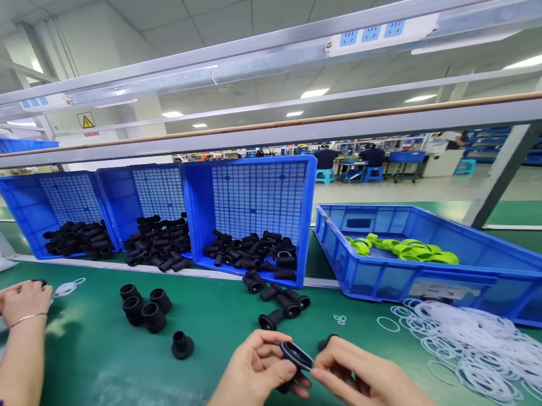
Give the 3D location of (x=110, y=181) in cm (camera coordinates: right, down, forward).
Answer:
(-60.0, -11.0, 53.1)

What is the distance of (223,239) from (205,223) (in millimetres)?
117

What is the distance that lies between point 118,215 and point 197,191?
0.413 m

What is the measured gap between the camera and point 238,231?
703 mm

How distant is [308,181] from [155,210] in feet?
2.201

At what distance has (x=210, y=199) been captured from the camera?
63.6cm

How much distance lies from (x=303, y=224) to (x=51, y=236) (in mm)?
1023

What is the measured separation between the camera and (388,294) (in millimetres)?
570

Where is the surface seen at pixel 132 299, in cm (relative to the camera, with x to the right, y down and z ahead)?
(-32.7, 31.6, 35.3)

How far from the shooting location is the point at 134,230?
67.1 centimetres

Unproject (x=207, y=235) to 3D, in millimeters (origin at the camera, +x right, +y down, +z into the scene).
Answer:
(-236, 169, 648)

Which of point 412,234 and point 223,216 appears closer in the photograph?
point 223,216

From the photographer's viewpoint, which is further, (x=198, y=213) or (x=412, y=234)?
(x=412, y=234)

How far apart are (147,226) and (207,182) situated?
42.3cm

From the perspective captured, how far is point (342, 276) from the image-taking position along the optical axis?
613 mm

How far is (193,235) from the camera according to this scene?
1.826ft

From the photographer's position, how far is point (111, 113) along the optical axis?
1.388 m

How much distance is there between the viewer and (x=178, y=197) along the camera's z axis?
0.695 metres

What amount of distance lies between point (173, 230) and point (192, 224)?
0.746 ft

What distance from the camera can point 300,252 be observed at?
1.687 ft
